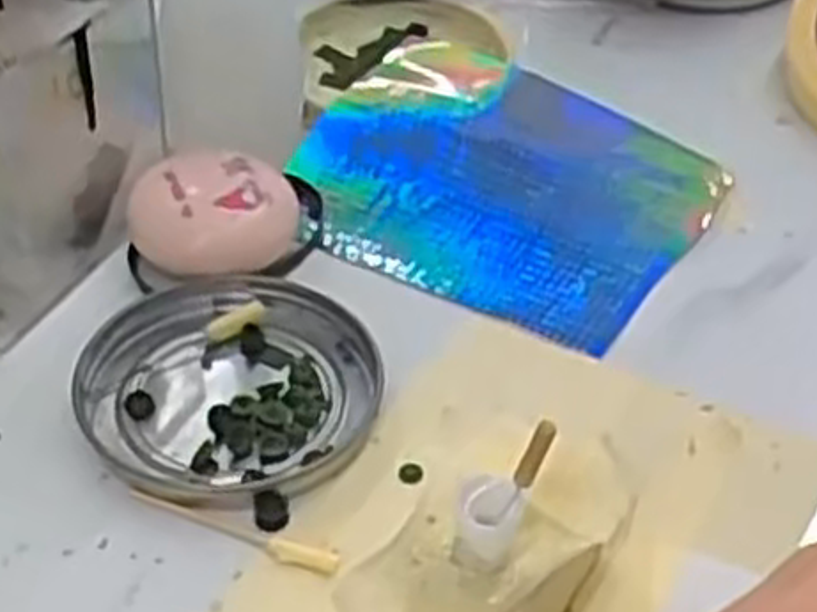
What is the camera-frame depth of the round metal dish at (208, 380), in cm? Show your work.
Opposite edges: (69, 393), (382, 393)
True size across the view: about 8.4 cm
Size in the image = 382 - 69 = 313 px
Focal length: about 1280 px
Distance from the camera = focal length * true size / size in the image = 1280 * 8.4 / 313 = 34.4 cm
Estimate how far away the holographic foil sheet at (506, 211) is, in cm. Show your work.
Opposite edges: (316, 121), (682, 260)
True size across the view: about 12.4 cm
Size in the image = sqrt((682 - 316)^2 + (260 - 121)^2) = 392 px
Distance from the camera = focal length * true size / size in the image = 1280 * 12.4 / 392 = 40.5 cm
